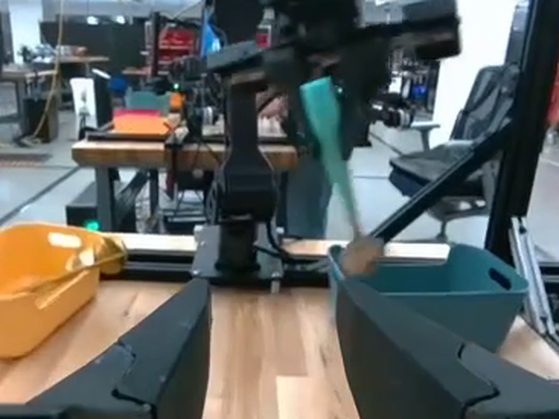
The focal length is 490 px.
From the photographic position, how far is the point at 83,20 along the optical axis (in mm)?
4886

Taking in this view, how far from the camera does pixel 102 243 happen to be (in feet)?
2.064

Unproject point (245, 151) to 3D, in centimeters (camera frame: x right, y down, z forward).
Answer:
(-4.6, -7.6, 65.1)

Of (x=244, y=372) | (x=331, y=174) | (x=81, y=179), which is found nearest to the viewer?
(x=331, y=174)

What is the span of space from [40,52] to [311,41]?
5.502 meters

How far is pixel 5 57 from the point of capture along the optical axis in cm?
496.5

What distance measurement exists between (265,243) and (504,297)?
32.3cm

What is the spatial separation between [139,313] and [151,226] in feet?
6.368

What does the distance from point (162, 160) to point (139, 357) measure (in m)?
1.619

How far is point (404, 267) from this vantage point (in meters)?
0.675

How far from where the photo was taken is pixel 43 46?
4969 millimetres

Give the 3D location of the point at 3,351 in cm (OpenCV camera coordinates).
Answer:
(-28.7, 14.7, 48.4)

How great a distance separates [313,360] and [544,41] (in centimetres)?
46.8

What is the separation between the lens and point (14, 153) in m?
4.958

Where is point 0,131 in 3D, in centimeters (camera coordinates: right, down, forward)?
(-309.4, -86.4, 520.8)

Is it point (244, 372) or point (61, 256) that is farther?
point (61, 256)

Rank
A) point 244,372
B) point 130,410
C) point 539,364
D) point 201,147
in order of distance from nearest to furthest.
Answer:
point 130,410
point 244,372
point 539,364
point 201,147

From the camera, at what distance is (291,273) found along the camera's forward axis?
0.705 m

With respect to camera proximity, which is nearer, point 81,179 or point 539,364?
point 539,364

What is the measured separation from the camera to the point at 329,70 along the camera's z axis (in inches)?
15.13

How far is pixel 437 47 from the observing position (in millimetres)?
350

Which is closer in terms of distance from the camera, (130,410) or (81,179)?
(130,410)

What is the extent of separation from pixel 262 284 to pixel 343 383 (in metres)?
0.219
